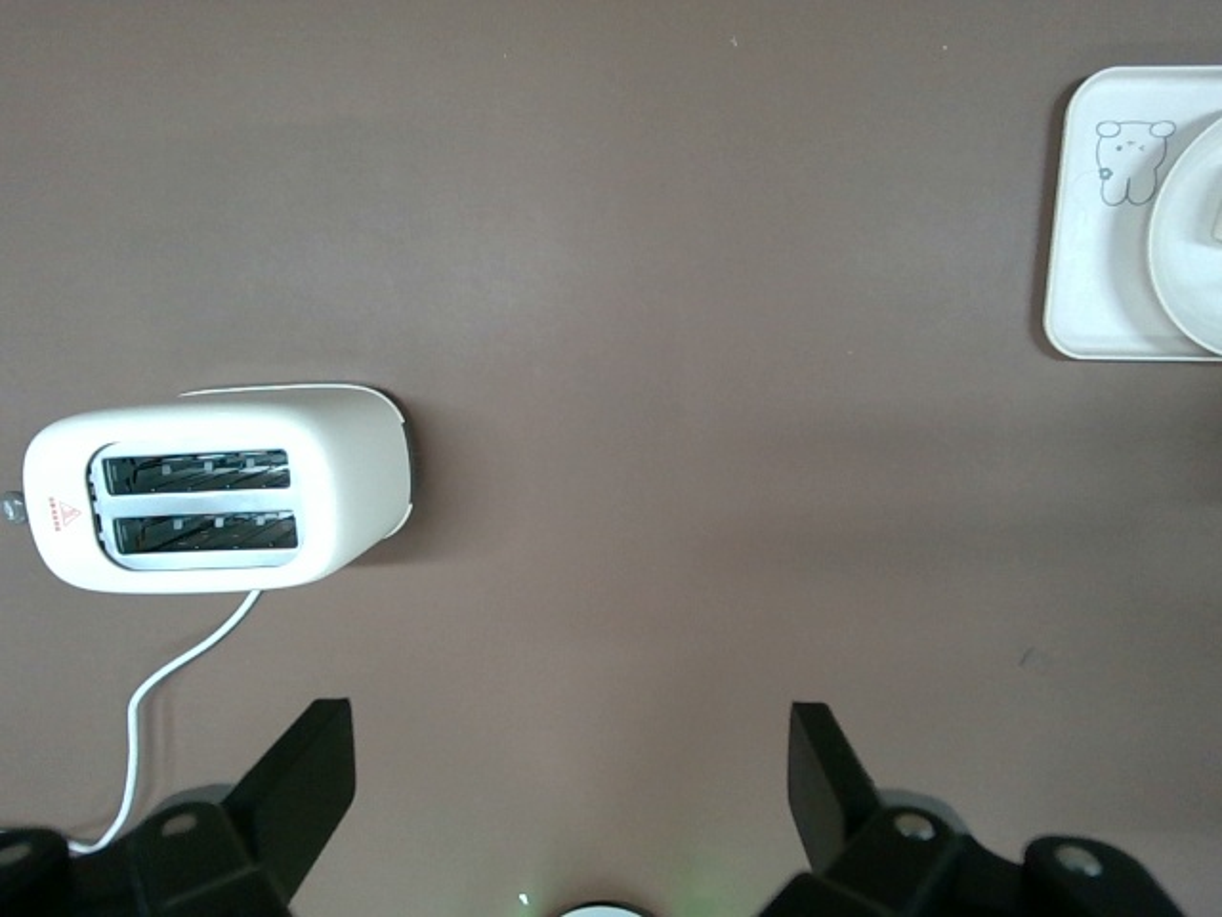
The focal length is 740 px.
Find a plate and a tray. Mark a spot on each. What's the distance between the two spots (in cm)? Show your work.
Plate: at (1186, 253), depth ≈ 58.9 cm
Tray: at (1135, 115), depth ≈ 57.1 cm
Difference in the image plane ≈ 11.5 cm
Depth difference = 58.9 − 57.1 = 1.8 cm
Straight-line distance = √(difference in the image plane² + depth difference²) = √(11.5² + 1.8²) = 11.6 cm
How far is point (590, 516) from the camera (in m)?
0.644
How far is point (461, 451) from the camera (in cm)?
63.8
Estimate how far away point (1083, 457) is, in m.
0.620
